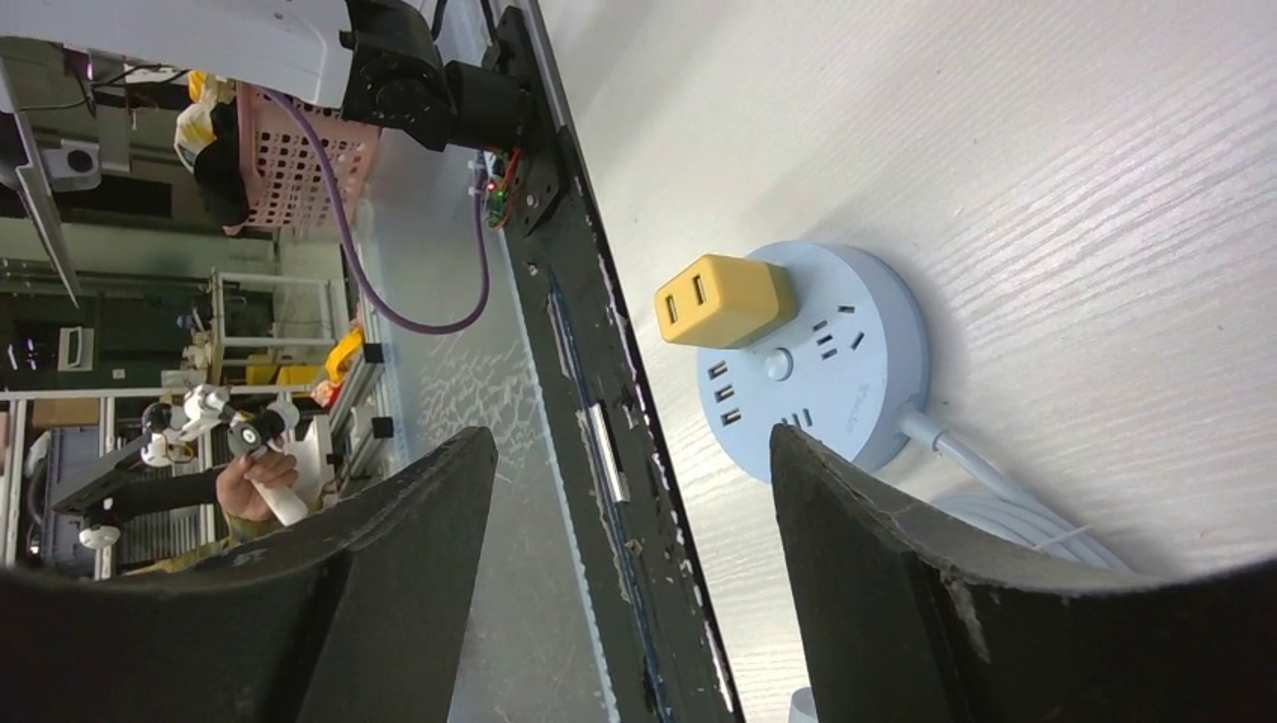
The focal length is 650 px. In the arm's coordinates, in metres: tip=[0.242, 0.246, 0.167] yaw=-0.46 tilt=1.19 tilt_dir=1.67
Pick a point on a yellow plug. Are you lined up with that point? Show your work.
Yellow plug: pixel (720, 298)
Going straight down, the gripper lands at: (966, 412)
Error right in the picture ≈ -0.058 m
Error up in the picture ≈ 0.044 m
Picture right, in the arm's axes = (cos(yaw), sin(yaw)) = (cos(-0.46), sin(-0.46)) = (0.896, -0.444)
Picture up, in the arm's axes = (-sin(yaw), cos(yaw)) = (0.444, 0.896)
Move = error right × picture right + error up × picture up = -0.058 × (0.896, -0.444) + 0.044 × (0.444, 0.896) = (-0.032, 0.065) m
Goal = tip + move = (0.242, 0.246) + (-0.032, 0.065) = (0.210, 0.311) m
Distance to move = √((-0.032)² + 0.065²) = 0.072 m
Lined up (within 0.02 m)? 0.072 ≥ 0.02, so no
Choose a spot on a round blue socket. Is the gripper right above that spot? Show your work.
Round blue socket: pixel (821, 362)
Going straight down, the gripper lands at: (966, 412)
Error right in the picture ≈ -0.046 m
Error up in the picture ≈ 0.020 m
Picture right, in the arm's axes = (cos(yaw), sin(yaw)) = (cos(-0.46), sin(-0.46)) = (0.896, -0.444)
Picture up, in the arm's axes = (-sin(yaw), cos(yaw)) = (0.444, 0.896)
Move = error right × picture right + error up × picture up = -0.046 × (0.896, -0.444) + 0.020 × (0.444, 0.896) = (-0.032, 0.038) m
Goal = tip + move = (0.242, 0.246) + (-0.032, 0.038) = (0.210, 0.284) m
Distance to move = √((-0.032)² + 0.038²) = 0.050 m
Lined up (within 0.02 m)? 0.050 ≥ 0.02, so no
